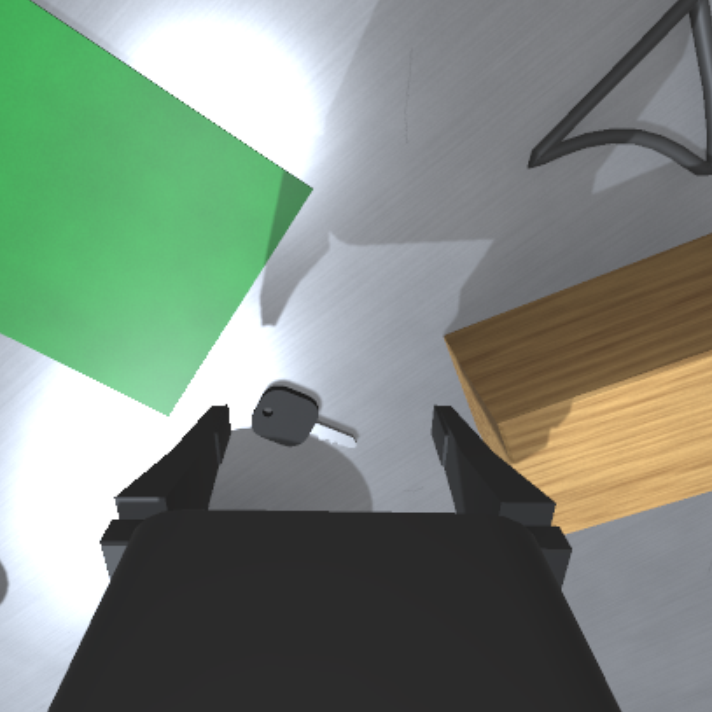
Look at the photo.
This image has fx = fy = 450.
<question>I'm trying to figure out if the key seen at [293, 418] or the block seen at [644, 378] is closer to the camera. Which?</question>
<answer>The block.</answer>
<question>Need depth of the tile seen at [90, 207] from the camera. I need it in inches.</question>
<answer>5.1 inches.</answer>
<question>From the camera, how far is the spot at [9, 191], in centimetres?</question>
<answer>12.4 centimetres.</answer>
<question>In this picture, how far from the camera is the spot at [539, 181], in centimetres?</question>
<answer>14.1 centimetres.</answer>
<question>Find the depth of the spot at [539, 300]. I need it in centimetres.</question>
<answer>15.9 centimetres.</answer>
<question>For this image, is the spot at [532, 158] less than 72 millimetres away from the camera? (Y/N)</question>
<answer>N.</answer>
